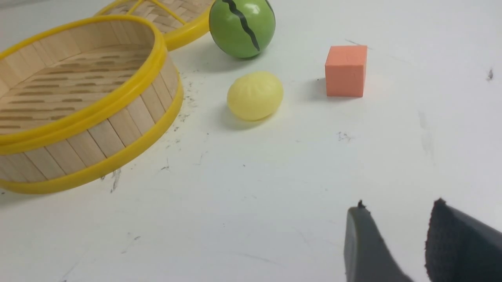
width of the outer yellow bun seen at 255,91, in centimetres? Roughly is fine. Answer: Approximately 5 centimetres
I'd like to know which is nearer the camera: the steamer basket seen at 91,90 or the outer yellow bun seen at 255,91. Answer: The outer yellow bun
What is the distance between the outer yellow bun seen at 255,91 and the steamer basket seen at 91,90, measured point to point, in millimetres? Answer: Approximately 192 millimetres
